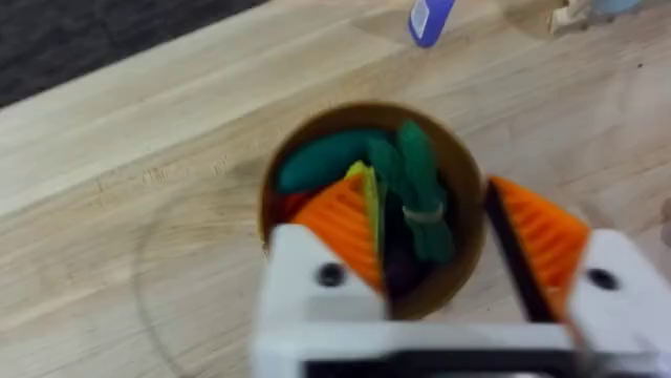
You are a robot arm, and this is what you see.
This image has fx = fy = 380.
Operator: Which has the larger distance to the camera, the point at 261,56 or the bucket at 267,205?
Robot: the point at 261,56
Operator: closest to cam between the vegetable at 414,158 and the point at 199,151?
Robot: the vegetable at 414,158
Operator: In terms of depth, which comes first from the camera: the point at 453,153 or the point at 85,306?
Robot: the point at 453,153
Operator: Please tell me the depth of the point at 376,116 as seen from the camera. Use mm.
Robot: 263 mm
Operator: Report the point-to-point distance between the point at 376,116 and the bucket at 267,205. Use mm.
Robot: 96 mm
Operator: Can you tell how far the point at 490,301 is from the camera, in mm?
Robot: 322 mm
